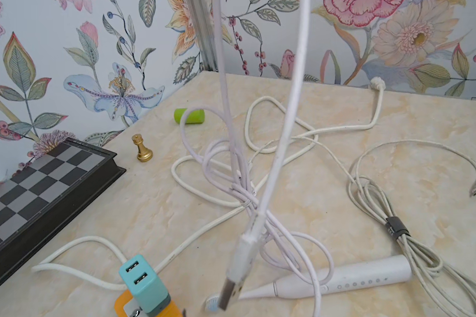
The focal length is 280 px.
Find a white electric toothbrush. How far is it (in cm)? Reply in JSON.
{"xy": [389, 270], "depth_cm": 27.4}
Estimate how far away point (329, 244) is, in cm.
33.4
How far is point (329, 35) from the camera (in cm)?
61.7
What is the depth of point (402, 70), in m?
0.58
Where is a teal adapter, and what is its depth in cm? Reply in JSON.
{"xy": [140, 277], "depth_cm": 26.0}
